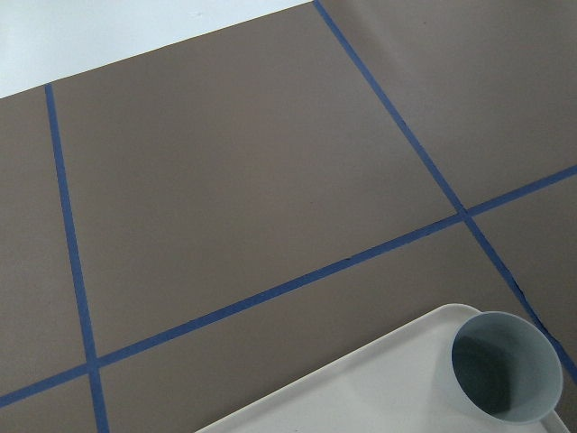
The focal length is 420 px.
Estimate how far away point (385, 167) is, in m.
0.479
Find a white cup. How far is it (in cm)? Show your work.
Location: (499, 369)
Edges: (444, 352), (562, 382)
Apparent size = √((562 − 444)² + (382 − 352)²) = 122 px
Physical size ≈ 9.8 cm
Depth = focal length × physical size ÷ apparent size = 420 × 9.8 ÷ 122 = 33.7 cm
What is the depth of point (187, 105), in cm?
54.0
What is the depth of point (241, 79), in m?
0.555
